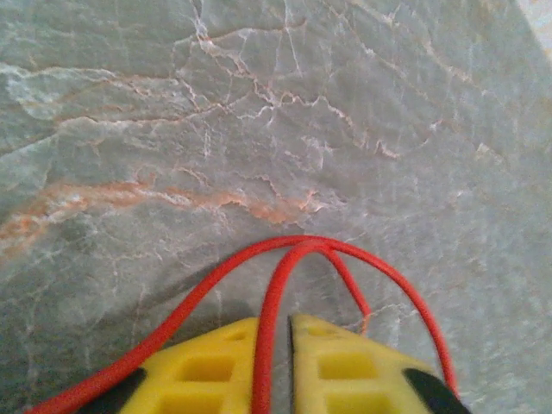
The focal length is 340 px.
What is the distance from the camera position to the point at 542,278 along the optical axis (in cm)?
23.4

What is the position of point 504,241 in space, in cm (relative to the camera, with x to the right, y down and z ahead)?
(14.1, 2.1, 20.4)

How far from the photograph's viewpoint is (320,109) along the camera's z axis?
122 mm

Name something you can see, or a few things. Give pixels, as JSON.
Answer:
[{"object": "red cable", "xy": [302, 247]}]

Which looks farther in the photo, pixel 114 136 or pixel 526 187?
pixel 526 187

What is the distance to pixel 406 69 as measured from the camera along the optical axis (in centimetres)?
15.9

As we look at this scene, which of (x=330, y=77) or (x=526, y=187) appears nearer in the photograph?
(x=330, y=77)

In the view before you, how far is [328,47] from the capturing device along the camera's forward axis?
0.13 meters

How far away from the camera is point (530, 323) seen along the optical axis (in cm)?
21.4

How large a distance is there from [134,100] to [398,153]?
0.11 meters

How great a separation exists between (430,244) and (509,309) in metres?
0.09

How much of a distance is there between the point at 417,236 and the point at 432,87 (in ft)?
0.26

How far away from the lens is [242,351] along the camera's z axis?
0.07 metres

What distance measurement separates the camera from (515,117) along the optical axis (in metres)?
0.23

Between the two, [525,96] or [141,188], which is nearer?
[141,188]

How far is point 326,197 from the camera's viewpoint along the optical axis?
12.0 centimetres

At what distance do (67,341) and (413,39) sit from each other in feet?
0.60

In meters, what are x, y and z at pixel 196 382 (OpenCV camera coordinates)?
(-0.014, 0.031, 0.061)
